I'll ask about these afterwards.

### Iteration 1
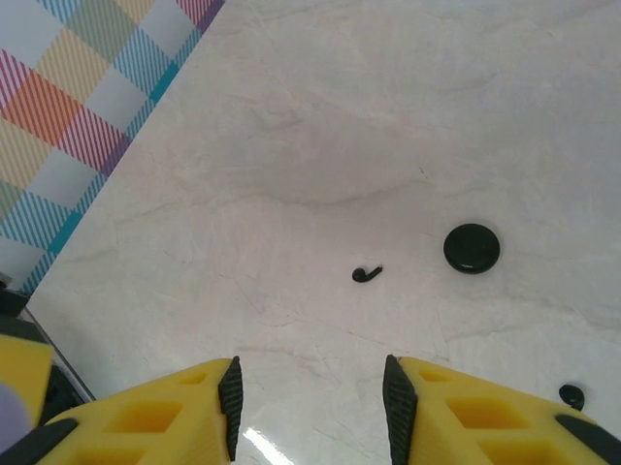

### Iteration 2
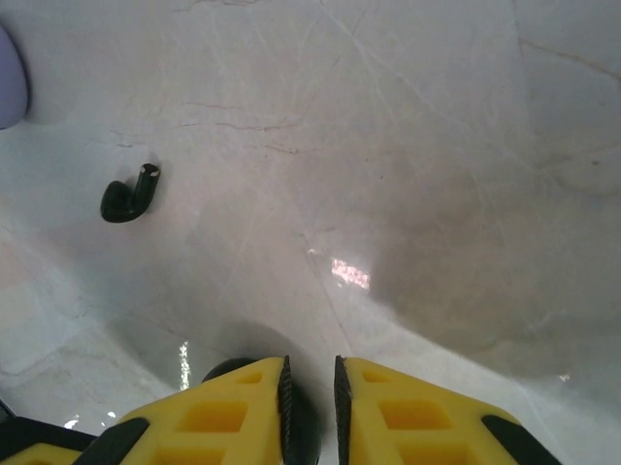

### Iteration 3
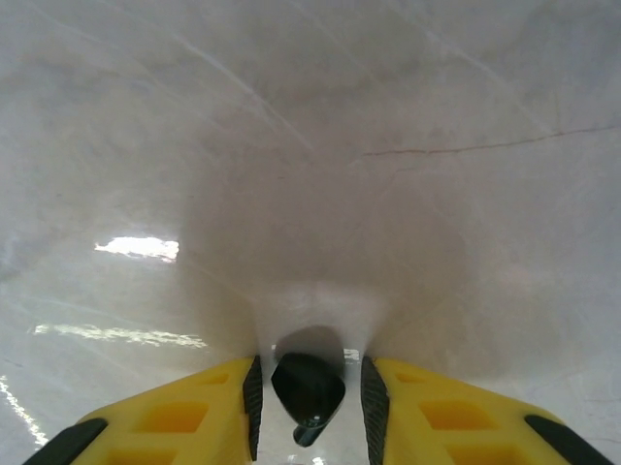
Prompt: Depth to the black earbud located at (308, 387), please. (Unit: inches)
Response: The black earbud located at (308, 387) sits about 3.2 inches away.

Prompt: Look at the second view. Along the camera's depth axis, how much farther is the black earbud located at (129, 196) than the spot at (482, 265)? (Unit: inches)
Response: 2.3 inches.

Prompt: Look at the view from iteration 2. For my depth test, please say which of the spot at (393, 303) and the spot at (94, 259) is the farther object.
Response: The spot at (94, 259) is further away.

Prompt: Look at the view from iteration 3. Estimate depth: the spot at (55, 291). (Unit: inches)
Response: I'd say 3.2 inches.

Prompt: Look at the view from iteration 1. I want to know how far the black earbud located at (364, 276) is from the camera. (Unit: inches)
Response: Close to 15.8 inches.

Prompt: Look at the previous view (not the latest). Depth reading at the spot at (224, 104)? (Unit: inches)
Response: Approximately 4.3 inches.

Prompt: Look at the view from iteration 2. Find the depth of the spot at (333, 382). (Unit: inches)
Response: Roughly 4.8 inches.

